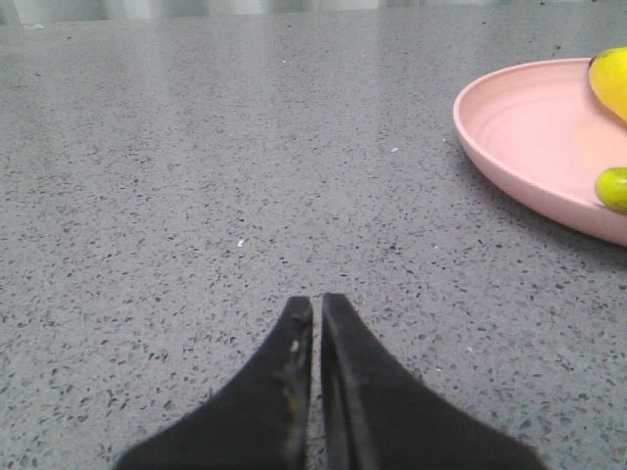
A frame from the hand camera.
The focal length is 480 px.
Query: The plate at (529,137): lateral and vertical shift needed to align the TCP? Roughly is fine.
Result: 13 centimetres right and 1 centimetre up
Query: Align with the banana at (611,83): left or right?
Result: right
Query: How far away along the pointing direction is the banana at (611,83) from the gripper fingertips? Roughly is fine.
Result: 20 centimetres
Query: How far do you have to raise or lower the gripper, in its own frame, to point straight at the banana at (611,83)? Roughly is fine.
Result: 4 centimetres up
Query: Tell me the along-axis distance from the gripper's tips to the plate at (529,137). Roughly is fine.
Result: 19 centimetres
